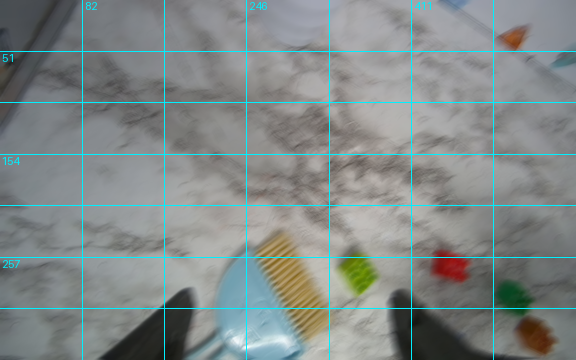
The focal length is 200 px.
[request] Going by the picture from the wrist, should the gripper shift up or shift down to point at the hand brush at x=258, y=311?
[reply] down
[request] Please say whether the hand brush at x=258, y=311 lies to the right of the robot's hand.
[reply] No.
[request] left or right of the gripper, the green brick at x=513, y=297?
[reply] right
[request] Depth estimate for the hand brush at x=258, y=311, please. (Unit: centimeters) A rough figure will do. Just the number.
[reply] 21
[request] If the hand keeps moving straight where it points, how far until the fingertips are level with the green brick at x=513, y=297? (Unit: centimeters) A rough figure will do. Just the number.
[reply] 13
